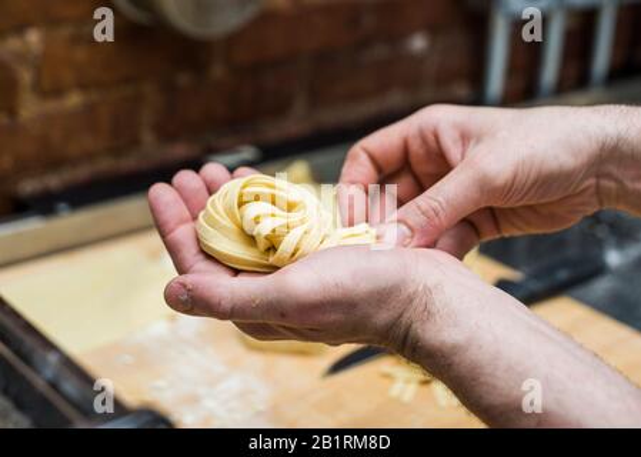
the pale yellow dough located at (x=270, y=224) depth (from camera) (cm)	84
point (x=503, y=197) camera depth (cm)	90
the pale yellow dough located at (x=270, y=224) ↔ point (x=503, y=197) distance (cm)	17
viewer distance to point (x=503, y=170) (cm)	88
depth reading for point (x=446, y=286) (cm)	77
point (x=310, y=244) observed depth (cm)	84
